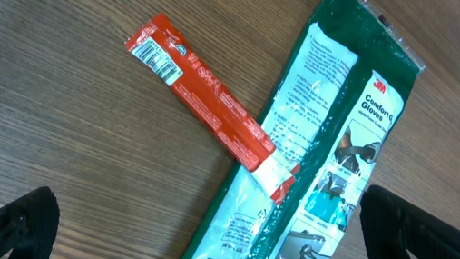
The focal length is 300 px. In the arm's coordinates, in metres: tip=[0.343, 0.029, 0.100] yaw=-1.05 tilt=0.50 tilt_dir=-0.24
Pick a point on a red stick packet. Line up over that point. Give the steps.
Red stick packet: pixel (157, 44)
Going straight down, the gripper lands at: (150, 132)
Offset right in the image ≈ 0.005 m
Offset up in the image ≈ 0.059 m
Image right, in the arm's axes = (cos(yaw), sin(yaw)) = (cos(-1.05), sin(-1.05)) = (0.498, -0.867)
Image up, in the arm's axes = (-sin(yaw), cos(yaw)) = (0.867, 0.498)
Move = offset right × image right + offset up × image up = 0.005 × (0.498, -0.867) + 0.059 × (0.867, 0.498) = (0.054, 0.025) m
New position = tip + move = (0.343, 0.029) + (0.054, 0.025) = (0.397, 0.054) m
Length of the move = √(0.054² + 0.025²) = 0.060 m
Lined up to begin with (within 0.02 m)? 0.060 ≥ 0.02, so no
